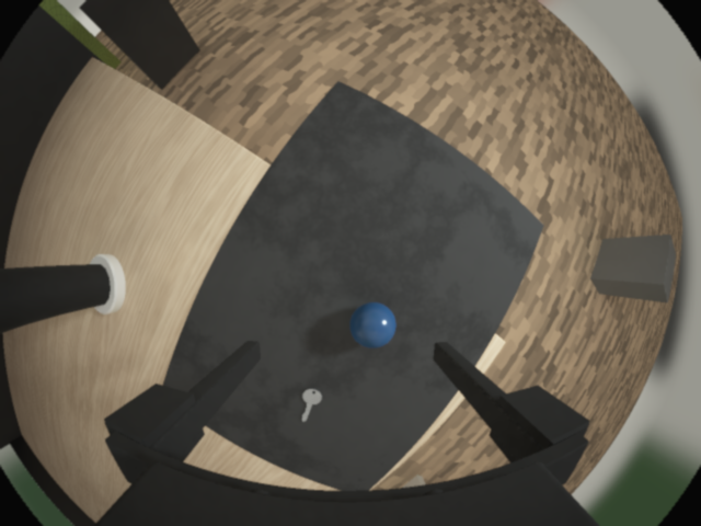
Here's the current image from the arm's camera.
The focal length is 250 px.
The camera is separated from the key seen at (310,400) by 27.3 cm.
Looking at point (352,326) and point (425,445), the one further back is point (425,445).
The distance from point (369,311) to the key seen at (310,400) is 14.2 cm.
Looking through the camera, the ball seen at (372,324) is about 23.2 cm away.
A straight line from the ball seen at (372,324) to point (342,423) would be 15.9 cm long.
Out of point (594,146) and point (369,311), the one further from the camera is point (594,146).
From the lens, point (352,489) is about 28.2 cm away.
